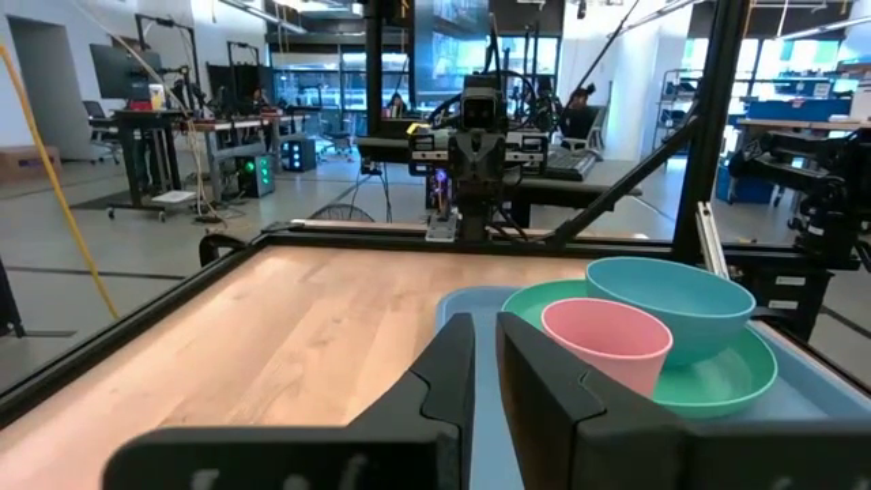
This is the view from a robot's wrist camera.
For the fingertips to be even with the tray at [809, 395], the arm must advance 22 cm.
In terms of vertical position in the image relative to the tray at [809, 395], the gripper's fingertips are further up.
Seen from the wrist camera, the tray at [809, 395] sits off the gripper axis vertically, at 20 cm down.
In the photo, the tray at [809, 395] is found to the right of the gripper.
